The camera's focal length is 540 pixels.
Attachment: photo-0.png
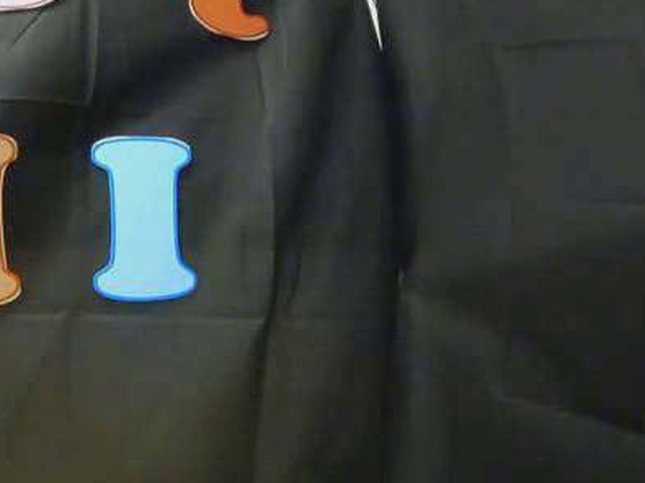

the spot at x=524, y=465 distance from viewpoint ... 0.769 meters
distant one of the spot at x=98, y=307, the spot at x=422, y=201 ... The spot at x=422, y=201
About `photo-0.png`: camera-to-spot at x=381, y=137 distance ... 1.054 meters
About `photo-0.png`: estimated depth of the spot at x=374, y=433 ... 0.979 meters
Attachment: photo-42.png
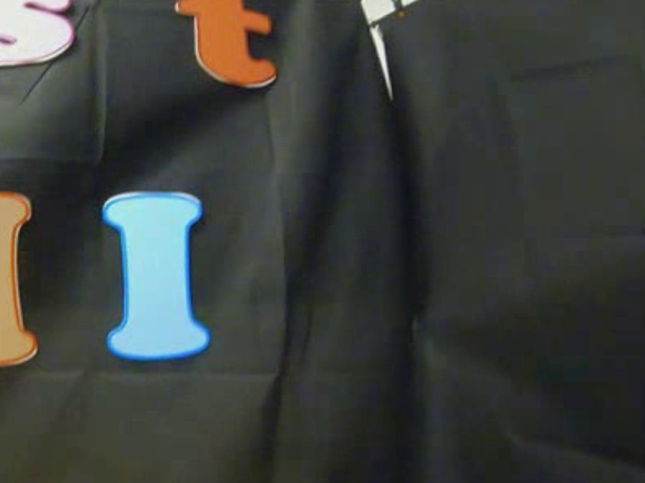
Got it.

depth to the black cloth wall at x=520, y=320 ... 0.847 meters
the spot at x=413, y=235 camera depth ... 1.058 meters
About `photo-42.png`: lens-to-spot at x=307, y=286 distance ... 0.928 meters
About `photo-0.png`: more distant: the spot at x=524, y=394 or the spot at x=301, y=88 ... The spot at x=301, y=88
